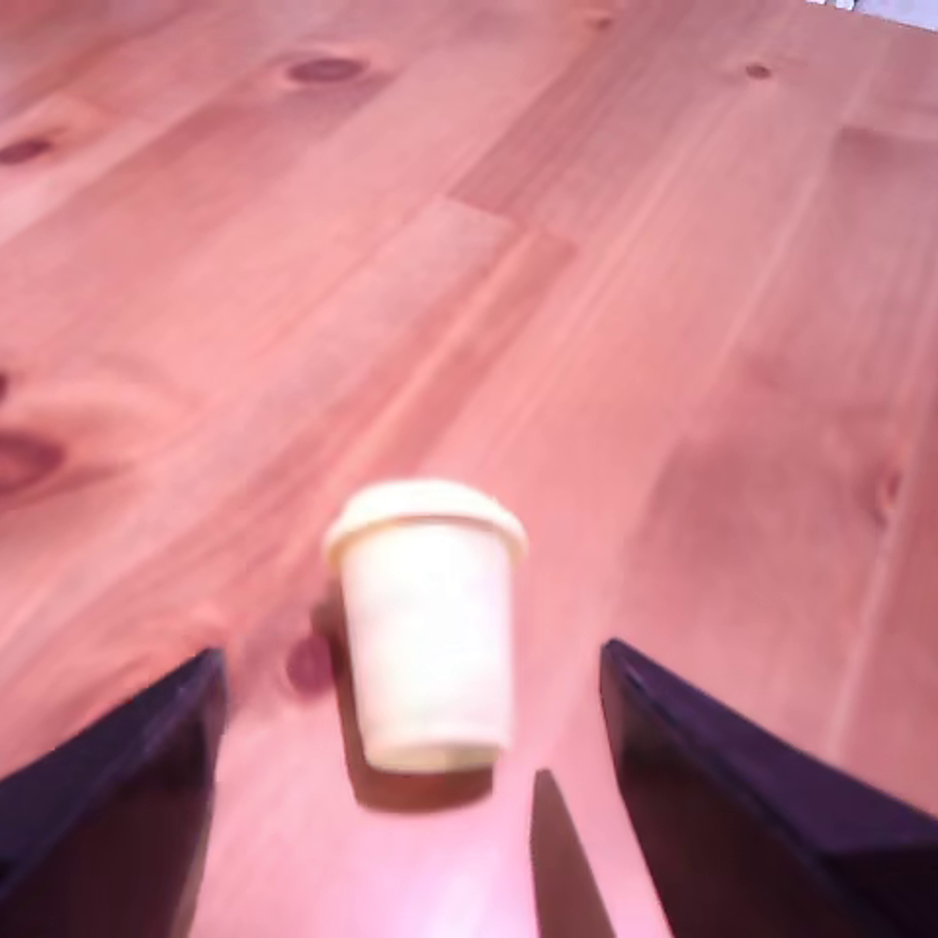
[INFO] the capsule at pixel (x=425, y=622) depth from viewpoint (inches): 6
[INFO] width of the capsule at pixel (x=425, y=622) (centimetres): 3
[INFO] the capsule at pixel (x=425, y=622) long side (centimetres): 5
